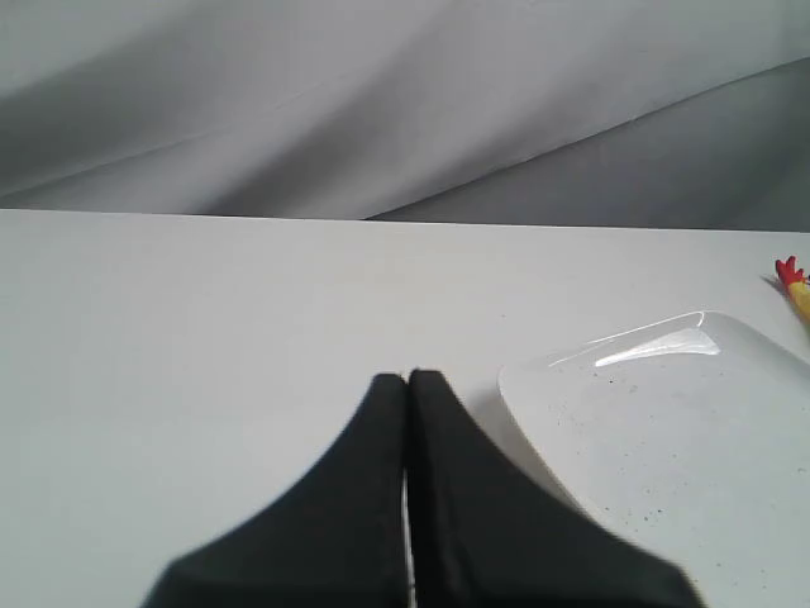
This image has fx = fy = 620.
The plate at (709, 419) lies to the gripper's right.
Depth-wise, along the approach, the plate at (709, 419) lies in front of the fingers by 0.23 meters.
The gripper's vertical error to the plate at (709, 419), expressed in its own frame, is 0.15 meters down.
